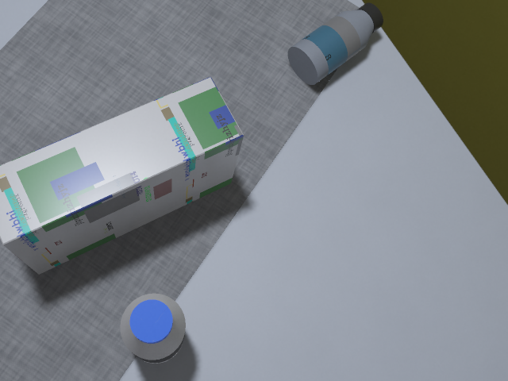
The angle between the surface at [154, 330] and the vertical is 90°.
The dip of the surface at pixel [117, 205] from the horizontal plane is 90°.
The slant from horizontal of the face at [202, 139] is 0°.
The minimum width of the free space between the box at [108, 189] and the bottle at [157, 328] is 0.072 meters.
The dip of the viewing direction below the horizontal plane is 71°.
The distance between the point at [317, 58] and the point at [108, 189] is 0.262 meters.
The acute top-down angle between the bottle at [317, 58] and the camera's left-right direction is 40°.
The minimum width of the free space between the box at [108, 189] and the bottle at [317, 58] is 0.121 meters.
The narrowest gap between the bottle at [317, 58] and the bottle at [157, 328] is 0.267 meters.
